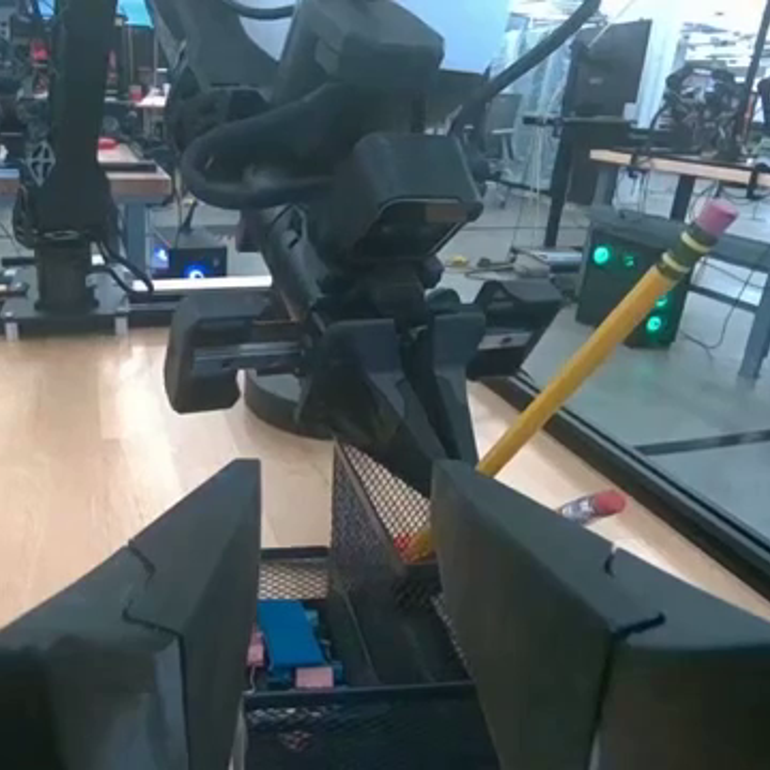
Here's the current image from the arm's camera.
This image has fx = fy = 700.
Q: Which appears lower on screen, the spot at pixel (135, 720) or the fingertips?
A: the spot at pixel (135, 720)
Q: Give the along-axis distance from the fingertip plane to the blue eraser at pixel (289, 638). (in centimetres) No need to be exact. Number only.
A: 15
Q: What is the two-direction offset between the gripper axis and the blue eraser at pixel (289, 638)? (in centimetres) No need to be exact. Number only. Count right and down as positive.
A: [-1, 16]
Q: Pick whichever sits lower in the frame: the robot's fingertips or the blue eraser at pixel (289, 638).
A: the blue eraser at pixel (289, 638)
